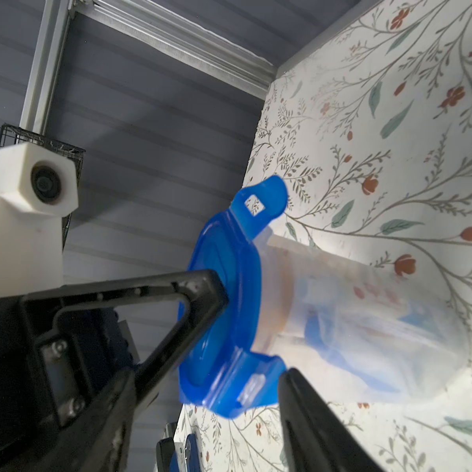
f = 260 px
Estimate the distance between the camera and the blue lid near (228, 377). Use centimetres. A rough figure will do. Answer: 9 cm
